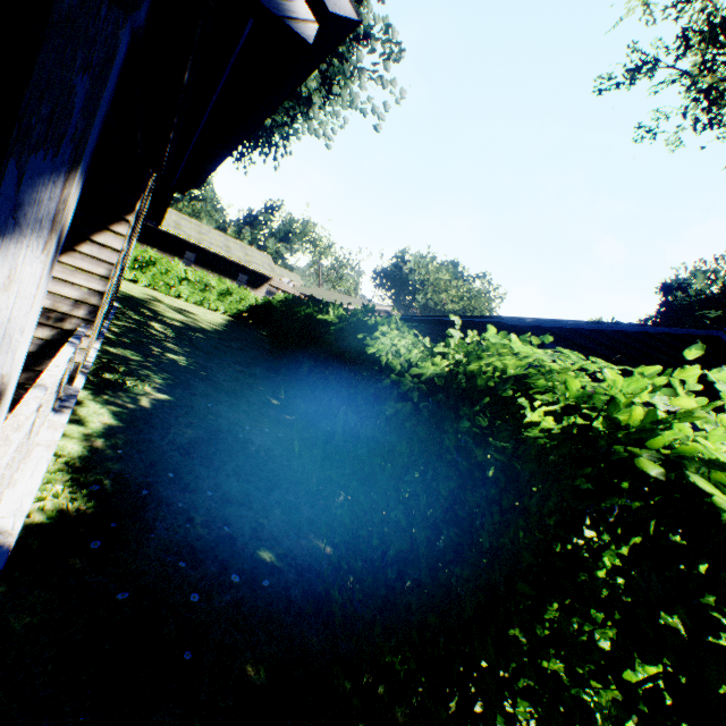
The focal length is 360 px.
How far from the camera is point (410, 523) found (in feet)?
10.1

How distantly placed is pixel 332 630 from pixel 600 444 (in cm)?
319

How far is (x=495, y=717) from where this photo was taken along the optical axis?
5.09 feet

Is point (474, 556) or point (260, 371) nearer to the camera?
point (474, 556)

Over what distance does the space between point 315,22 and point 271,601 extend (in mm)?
4134

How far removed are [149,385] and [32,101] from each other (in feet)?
23.5

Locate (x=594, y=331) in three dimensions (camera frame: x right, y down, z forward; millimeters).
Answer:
(6770, -910, 10594)

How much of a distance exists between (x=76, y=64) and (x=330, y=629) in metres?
4.22

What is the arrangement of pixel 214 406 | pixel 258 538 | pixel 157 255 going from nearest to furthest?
pixel 258 538 < pixel 214 406 < pixel 157 255

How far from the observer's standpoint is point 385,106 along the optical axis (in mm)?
18344

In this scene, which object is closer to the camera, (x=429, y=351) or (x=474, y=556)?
(x=474, y=556)

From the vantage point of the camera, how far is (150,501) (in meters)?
4.13

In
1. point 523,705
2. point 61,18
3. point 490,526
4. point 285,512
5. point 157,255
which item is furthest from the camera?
point 157,255

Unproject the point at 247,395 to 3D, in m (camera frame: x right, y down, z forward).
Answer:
(-3.06, 0.86, 9.63)

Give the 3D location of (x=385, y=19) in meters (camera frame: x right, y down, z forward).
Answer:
(1.08, -16.78, 17.75)

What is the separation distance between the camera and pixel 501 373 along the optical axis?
237 cm

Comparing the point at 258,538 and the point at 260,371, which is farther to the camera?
the point at 260,371

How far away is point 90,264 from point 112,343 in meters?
4.73

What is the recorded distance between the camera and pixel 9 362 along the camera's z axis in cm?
141

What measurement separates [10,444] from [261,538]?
2.72 m

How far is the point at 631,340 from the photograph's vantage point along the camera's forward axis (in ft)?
35.3

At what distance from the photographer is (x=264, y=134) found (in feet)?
45.6

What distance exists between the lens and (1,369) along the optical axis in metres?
1.40
